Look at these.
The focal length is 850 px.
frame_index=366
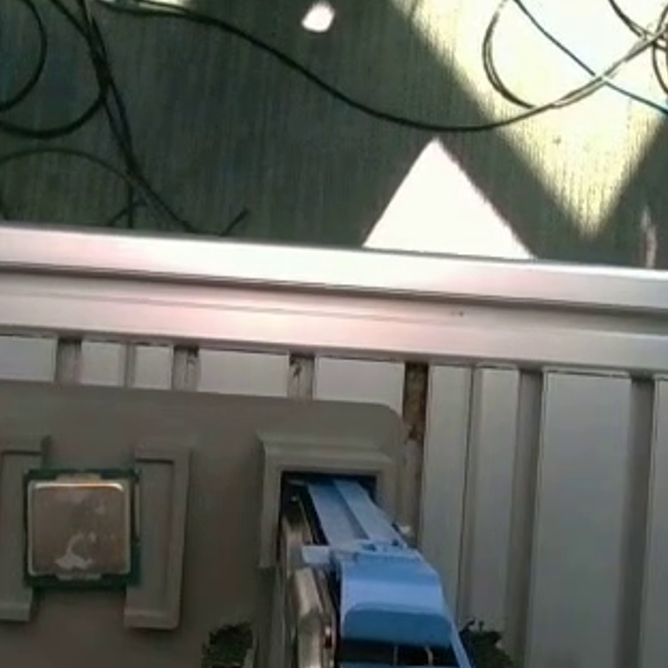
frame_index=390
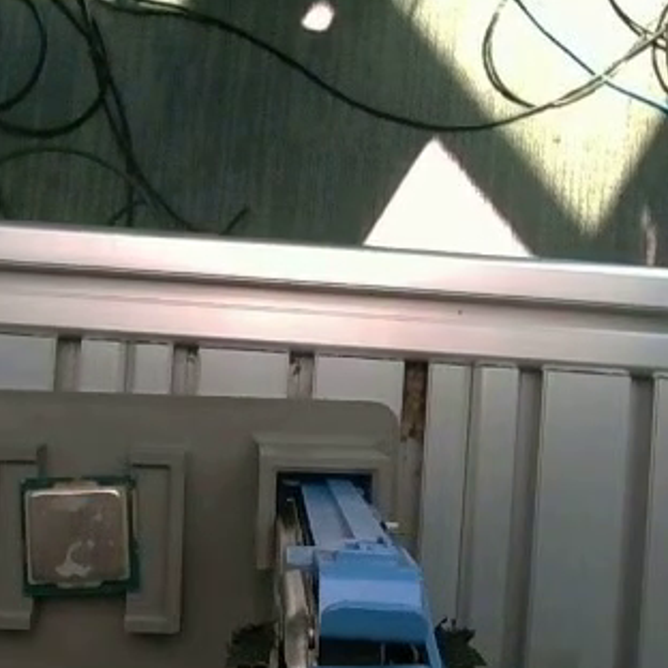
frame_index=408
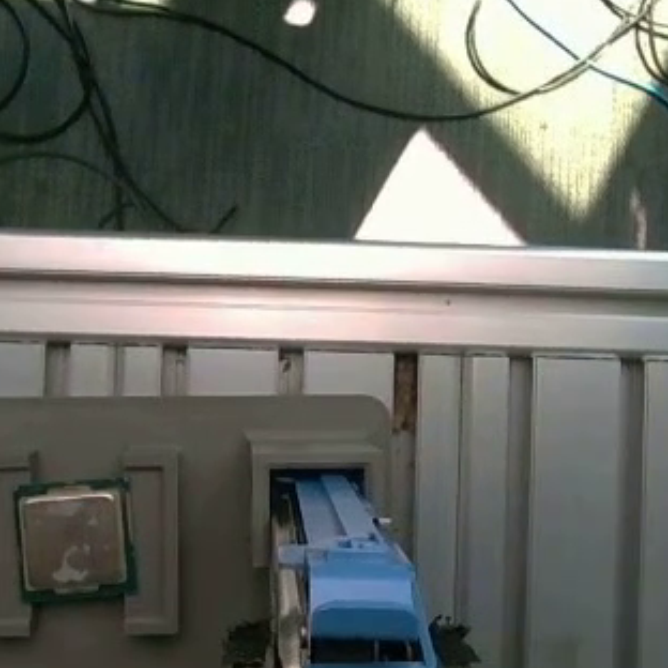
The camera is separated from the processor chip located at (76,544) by 267 mm.
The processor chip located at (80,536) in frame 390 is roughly 35 mm across.
